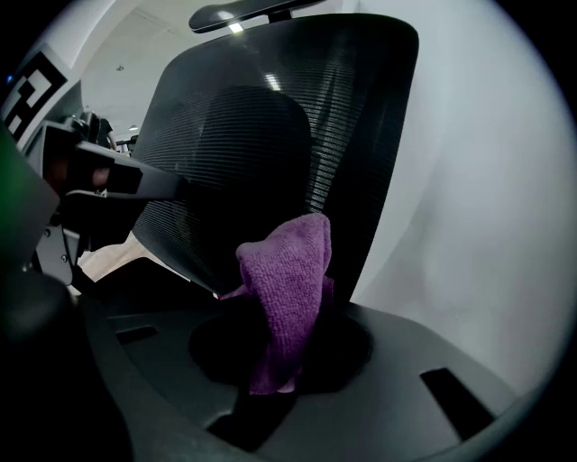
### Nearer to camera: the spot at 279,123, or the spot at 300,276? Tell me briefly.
The spot at 300,276, it seems.

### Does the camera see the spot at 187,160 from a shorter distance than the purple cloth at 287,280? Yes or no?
No

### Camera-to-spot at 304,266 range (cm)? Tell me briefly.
The camera is 7.6cm from the spot at 304,266.

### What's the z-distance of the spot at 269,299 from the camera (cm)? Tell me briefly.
That's 6.8cm.

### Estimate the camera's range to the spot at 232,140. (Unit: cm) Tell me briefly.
Close to 11.8cm.

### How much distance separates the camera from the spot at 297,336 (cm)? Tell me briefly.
It's 6.5cm away.

